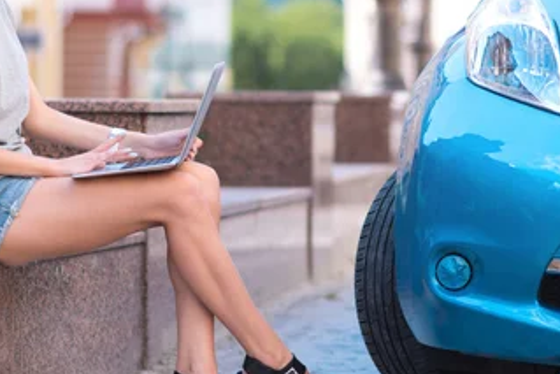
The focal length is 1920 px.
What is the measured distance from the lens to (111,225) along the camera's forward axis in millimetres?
4735

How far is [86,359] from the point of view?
18.0ft

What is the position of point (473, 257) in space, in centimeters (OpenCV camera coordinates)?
(43, 16, 429)

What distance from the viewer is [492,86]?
4395 mm

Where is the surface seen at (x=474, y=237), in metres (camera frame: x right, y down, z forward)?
(0.43, 0.11, 4.27)

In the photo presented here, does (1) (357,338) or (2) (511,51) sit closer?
(2) (511,51)

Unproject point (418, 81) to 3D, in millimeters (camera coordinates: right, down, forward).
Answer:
(352, -267, 4854)

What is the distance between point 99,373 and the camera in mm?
5608

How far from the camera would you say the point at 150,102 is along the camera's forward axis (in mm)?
5915

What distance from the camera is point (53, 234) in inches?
185

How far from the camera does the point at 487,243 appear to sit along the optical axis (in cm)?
425

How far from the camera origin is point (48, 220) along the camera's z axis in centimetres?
467

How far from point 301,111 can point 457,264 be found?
4732 millimetres

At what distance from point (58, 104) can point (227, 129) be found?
10.3ft

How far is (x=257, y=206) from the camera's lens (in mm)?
7643

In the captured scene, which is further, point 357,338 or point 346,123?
point 346,123

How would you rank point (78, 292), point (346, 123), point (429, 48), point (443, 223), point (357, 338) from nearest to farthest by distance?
point (443, 223) → point (78, 292) → point (357, 338) → point (346, 123) → point (429, 48)

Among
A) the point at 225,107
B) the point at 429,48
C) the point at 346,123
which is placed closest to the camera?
the point at 225,107

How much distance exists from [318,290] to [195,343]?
3.74 meters

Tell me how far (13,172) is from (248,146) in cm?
437

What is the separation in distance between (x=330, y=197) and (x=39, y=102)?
4.47 m

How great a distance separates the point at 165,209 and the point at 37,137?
0.80 m

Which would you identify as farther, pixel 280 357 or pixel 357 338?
pixel 357 338
